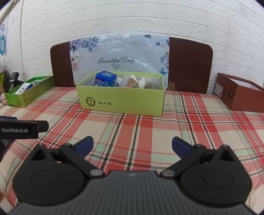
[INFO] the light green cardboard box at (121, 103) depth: 14.3 in.
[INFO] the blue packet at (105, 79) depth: 14.0 in.
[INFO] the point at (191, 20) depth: 15.4 in.
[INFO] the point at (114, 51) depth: 19.6 in.
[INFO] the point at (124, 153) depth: 9.7 in.
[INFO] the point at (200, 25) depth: 15.5 in.
